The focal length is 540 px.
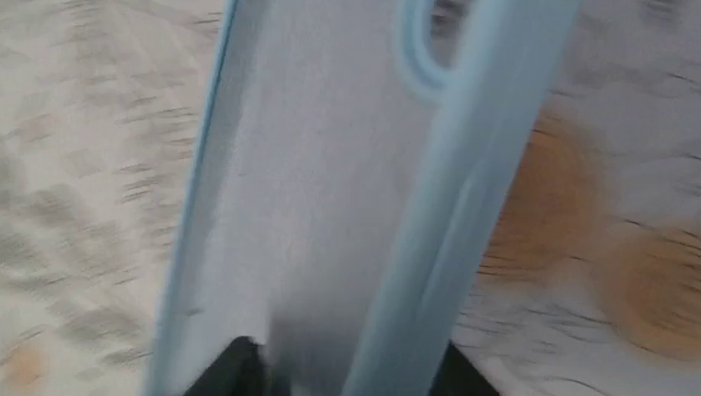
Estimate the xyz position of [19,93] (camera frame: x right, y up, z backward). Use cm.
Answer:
(-9.0, 2.8, -14.1)

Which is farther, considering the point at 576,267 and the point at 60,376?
the point at 60,376

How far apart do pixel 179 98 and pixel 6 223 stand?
0.213 ft

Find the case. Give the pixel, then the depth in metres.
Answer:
(337, 118), 0.116 metres

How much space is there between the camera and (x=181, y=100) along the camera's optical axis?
13.2 cm

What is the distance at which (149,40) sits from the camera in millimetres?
131

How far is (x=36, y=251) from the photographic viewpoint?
0.15m

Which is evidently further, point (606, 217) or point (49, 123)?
point (49, 123)

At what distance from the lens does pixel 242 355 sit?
0.08 meters

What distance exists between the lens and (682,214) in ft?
0.37

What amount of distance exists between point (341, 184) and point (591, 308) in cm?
6.0

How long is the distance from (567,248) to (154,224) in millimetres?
99

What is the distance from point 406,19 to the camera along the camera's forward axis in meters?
0.11

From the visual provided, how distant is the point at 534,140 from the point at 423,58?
0.099ft

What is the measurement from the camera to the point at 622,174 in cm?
11.3

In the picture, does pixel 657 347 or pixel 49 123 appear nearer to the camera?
pixel 657 347

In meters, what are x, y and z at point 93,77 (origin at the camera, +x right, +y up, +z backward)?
(-0.067, 0.031, -0.136)

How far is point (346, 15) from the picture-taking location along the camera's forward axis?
0.375ft
